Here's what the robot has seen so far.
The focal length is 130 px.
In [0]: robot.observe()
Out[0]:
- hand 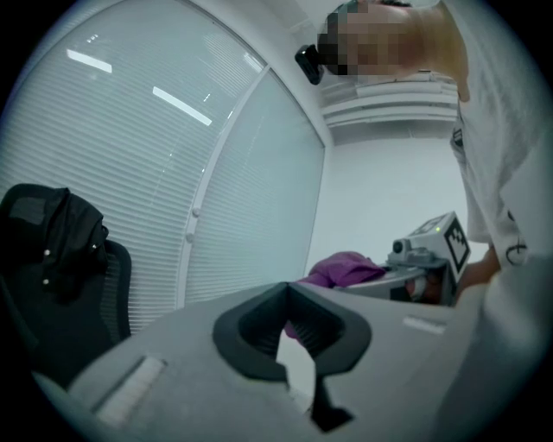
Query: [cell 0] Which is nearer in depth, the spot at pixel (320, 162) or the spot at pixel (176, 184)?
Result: spot at pixel (176, 184)
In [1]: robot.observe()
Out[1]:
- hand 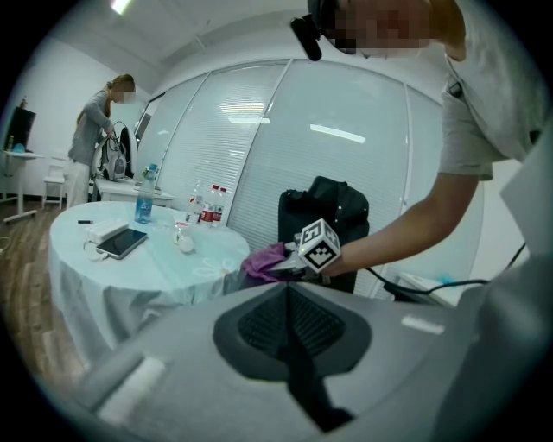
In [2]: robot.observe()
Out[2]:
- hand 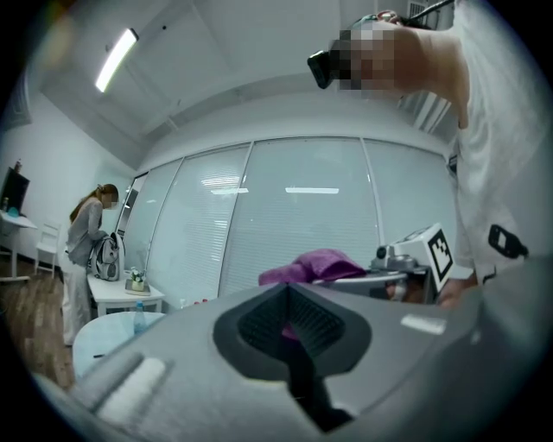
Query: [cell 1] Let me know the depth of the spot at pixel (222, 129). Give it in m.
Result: 0.94
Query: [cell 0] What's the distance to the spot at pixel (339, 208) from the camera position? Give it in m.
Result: 1.38
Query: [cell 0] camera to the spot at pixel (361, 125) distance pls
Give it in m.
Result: 1.56
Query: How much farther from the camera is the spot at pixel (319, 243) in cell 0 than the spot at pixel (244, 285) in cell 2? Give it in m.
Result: 0.53
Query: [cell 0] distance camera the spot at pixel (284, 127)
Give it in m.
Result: 0.91
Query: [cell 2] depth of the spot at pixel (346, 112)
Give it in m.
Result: 1.23
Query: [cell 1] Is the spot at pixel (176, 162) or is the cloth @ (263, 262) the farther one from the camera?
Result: spot at pixel (176, 162)
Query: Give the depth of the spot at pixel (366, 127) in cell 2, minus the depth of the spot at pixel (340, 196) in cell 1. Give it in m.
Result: 0.49
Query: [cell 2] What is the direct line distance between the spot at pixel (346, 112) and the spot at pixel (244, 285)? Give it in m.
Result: 2.10
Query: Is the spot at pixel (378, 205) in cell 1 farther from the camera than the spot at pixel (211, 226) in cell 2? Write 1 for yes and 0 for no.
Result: 0
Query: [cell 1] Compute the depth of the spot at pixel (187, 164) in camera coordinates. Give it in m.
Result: 1.01
